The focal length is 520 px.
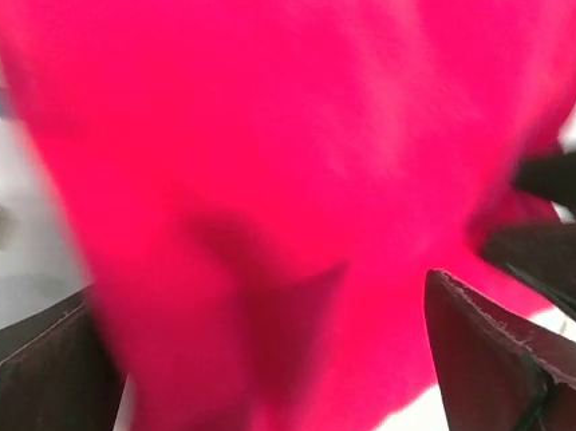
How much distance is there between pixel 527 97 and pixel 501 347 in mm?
143

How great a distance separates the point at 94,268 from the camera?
0.136 meters

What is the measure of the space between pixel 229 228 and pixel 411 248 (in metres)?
0.076

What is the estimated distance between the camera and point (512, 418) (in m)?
0.087

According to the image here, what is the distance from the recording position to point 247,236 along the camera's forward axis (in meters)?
0.154

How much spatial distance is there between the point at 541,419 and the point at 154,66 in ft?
0.372

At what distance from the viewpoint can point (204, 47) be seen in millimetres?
135

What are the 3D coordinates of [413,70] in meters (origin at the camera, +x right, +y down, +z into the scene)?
(0.042, -0.049, 0.172)

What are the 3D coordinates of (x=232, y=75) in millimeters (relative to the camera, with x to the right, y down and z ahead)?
(-15, -38, 140)

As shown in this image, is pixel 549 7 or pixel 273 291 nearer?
pixel 273 291

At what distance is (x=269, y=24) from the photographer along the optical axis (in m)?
0.141

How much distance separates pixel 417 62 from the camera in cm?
17.2

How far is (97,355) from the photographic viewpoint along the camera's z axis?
4.68 inches

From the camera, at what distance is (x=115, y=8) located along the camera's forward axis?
12.5 cm

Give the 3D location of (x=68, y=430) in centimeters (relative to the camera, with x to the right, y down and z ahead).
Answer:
(-4.3, 4.2, 10.5)

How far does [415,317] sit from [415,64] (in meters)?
0.098

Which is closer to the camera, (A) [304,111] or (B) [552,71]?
(A) [304,111]

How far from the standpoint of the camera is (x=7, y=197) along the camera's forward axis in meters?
0.140

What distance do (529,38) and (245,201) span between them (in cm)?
12.8

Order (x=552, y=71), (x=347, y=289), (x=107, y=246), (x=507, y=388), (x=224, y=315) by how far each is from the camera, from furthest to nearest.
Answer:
(x=552, y=71) → (x=347, y=289) → (x=224, y=315) → (x=107, y=246) → (x=507, y=388)

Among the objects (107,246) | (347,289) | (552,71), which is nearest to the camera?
(107,246)

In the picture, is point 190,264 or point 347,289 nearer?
point 190,264
